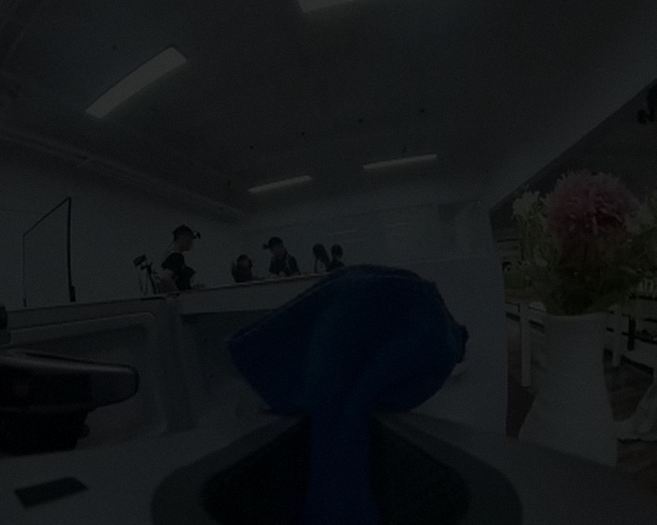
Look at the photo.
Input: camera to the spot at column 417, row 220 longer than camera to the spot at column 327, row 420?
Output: yes
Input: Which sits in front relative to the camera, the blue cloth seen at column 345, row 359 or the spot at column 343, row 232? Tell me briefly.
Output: The blue cloth seen at column 345, row 359 sits closer.
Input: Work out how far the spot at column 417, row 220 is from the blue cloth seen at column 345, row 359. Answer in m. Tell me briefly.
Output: Close to 5.4 m.
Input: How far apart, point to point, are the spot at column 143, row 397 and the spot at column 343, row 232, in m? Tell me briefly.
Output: That's roughly 5.2 m.
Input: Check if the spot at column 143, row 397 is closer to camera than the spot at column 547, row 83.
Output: yes
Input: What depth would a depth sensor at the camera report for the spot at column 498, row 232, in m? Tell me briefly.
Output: Approximately 4.9 m.
